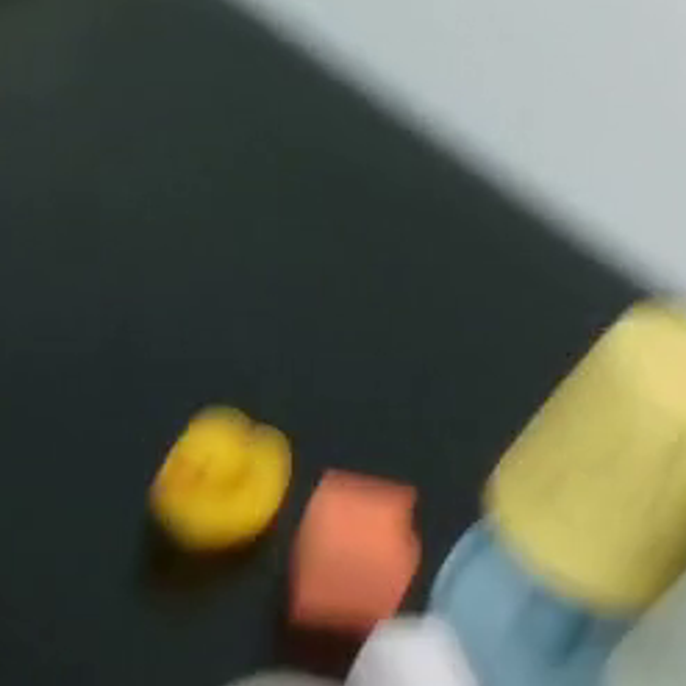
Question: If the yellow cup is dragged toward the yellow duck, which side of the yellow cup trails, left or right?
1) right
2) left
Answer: 1

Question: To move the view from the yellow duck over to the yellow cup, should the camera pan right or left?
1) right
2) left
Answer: 1

